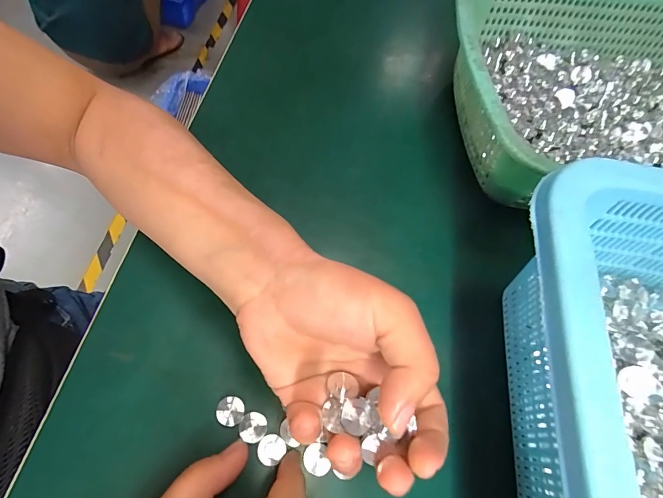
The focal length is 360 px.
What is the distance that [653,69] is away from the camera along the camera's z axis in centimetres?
38.1

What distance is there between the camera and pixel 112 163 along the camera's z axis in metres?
0.209

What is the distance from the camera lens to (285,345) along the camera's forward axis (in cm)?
16.1

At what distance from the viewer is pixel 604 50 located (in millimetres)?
376

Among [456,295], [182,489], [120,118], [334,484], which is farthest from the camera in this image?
[456,295]

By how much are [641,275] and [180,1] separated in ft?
6.151

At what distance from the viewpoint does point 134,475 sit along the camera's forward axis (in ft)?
0.572

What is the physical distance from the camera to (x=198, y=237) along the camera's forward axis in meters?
0.181

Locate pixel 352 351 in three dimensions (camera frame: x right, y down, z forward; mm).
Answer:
(10, 51, 173)

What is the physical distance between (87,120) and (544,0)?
0.388 m

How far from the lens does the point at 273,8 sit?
124.6cm

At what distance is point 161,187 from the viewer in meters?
0.195

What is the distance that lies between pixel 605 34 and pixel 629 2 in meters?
0.027

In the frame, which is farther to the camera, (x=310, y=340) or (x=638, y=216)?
(x=638, y=216)

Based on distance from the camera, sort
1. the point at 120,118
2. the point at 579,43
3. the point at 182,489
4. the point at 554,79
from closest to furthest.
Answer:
the point at 182,489 → the point at 120,118 → the point at 554,79 → the point at 579,43

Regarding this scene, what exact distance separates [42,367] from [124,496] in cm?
16.2

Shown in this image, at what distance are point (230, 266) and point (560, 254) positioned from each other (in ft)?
0.486

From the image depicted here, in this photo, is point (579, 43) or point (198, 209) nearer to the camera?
point (198, 209)

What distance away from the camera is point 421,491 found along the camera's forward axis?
0.194 metres

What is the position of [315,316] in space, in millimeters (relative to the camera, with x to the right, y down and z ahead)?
(-7, 28, 148)

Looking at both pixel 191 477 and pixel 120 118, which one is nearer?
pixel 191 477

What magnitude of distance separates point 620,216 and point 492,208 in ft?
0.325

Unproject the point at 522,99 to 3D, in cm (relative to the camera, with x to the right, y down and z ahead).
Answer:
(15.5, -12.1, 30.4)
